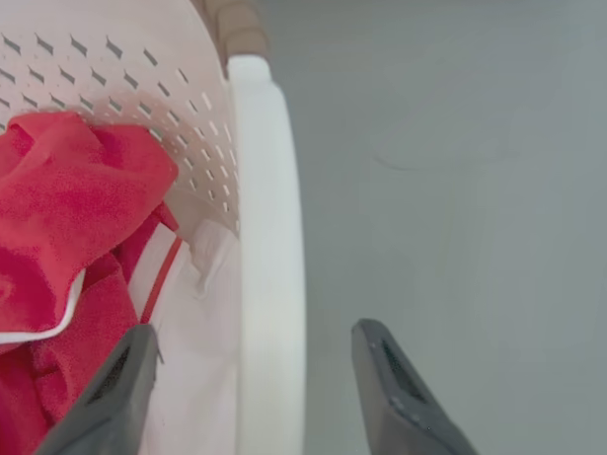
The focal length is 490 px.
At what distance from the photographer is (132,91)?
0.553ft

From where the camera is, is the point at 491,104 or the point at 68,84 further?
the point at 491,104

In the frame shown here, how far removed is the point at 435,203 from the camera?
239mm

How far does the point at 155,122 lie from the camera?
17.8 cm

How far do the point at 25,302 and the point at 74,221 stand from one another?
0.091ft

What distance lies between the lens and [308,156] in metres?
0.249

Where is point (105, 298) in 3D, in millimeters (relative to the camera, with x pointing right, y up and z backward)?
(-62, -22, -145)

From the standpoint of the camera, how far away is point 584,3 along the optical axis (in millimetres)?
262

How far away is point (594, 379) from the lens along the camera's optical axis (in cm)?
21.0

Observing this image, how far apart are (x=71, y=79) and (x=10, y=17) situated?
26 mm

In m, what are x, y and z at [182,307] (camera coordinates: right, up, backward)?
(-0.042, -0.028, -0.164)

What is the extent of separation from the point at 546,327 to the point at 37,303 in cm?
20.2

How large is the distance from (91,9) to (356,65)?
0.146 m

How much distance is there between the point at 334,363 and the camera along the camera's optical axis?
8.26 inches

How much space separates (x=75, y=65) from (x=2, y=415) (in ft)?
0.383

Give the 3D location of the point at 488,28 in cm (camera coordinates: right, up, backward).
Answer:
(8.9, 9.7, -26.2)

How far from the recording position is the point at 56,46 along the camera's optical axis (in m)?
0.160

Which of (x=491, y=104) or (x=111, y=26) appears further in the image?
(x=491, y=104)

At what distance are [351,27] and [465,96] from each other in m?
0.068

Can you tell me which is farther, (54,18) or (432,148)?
(432,148)

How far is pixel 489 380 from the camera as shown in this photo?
214mm
